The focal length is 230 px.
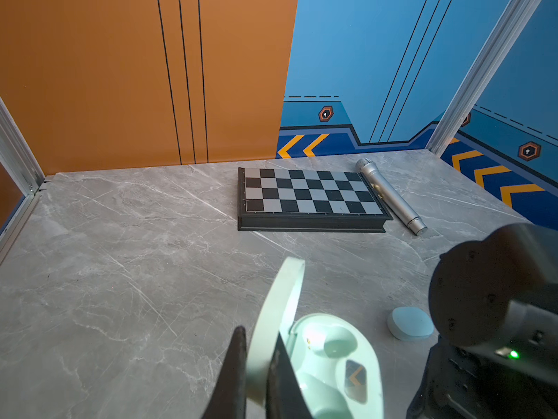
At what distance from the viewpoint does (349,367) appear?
10.4cm

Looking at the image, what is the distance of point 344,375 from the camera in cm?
10.0

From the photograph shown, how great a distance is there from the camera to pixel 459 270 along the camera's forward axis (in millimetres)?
150

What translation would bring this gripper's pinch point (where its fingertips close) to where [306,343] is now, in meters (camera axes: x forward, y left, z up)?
(0.013, -0.022, -0.007)

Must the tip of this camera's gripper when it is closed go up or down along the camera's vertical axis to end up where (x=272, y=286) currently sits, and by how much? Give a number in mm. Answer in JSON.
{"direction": "up", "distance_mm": 21}

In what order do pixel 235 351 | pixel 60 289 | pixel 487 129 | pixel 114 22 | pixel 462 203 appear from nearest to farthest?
pixel 235 351, pixel 60 289, pixel 114 22, pixel 462 203, pixel 487 129

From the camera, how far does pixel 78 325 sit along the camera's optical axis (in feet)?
0.991

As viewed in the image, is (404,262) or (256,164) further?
(256,164)

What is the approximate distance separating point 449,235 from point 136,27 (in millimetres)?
759

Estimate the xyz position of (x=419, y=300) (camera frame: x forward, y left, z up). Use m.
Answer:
(0.425, -0.233, -0.143)

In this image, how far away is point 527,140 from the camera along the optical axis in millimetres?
682

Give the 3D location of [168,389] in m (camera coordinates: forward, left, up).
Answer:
(0.276, 0.135, -0.204)

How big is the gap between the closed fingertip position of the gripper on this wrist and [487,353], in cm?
11.5

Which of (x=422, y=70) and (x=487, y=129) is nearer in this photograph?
(x=422, y=70)

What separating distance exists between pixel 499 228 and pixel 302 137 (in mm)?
609

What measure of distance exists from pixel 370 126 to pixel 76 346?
83.6 centimetres

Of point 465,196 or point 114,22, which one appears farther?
point 465,196

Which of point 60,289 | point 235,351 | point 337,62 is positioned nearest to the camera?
point 235,351

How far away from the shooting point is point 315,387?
0.097 m

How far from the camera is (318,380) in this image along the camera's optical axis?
0.099m

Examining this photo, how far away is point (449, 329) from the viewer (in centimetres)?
14.5

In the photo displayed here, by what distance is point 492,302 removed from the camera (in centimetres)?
12.6

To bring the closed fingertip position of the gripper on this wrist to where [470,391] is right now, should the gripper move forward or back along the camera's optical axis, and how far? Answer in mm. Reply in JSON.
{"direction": "forward", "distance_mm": 98}

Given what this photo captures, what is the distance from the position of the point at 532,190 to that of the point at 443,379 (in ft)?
2.446

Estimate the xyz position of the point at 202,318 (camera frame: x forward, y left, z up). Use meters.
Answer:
(0.339, 0.115, -0.150)

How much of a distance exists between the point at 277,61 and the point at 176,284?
49.7cm

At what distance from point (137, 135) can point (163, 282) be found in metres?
0.366
